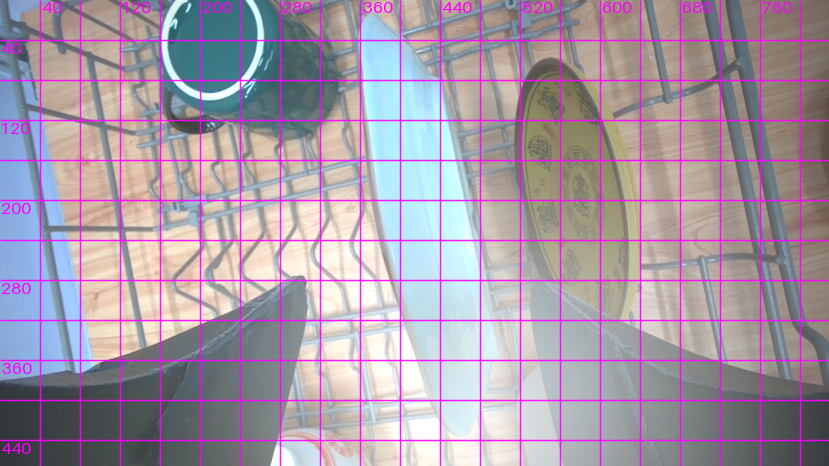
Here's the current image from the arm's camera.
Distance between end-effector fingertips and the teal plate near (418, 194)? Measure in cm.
~4 centimeters.
